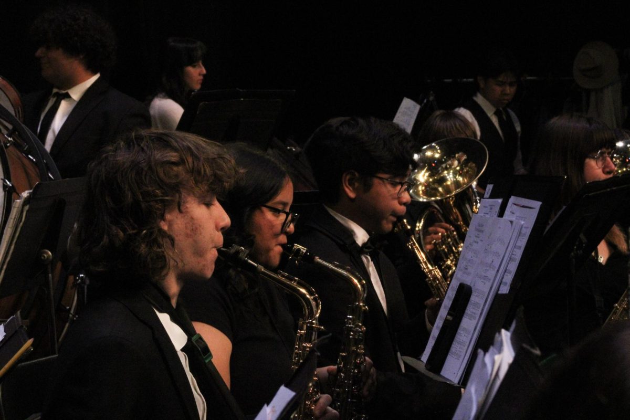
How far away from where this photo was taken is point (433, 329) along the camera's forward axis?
3957 millimetres

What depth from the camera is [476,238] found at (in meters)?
3.83

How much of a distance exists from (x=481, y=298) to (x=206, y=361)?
71 cm

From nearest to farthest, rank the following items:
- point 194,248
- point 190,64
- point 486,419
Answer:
point 486,419
point 194,248
point 190,64

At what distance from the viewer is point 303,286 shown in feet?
14.7

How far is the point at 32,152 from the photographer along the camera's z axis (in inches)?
217

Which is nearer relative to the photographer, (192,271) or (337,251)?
(192,271)

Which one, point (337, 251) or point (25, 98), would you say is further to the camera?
point (25, 98)

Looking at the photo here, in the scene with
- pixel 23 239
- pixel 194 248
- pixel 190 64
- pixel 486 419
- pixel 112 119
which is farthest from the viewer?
pixel 190 64

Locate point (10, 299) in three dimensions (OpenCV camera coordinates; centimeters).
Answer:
(-107, 32, 536)

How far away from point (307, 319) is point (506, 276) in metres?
0.97

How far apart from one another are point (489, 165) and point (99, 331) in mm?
6521

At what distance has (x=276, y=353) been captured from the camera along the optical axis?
3988 millimetres

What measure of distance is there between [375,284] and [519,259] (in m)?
1.69

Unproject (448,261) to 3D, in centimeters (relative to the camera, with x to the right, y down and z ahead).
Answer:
(56, 22, 639)

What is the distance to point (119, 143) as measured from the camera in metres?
3.26

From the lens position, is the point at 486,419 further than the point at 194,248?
No

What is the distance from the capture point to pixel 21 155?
18.0 feet

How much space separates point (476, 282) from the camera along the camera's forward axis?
3.66 metres

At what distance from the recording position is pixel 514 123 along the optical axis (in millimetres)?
10219

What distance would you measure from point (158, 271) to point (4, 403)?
0.66 metres

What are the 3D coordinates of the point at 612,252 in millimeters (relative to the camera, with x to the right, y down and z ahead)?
(1210, 174, 6180)

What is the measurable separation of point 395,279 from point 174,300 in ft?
7.21
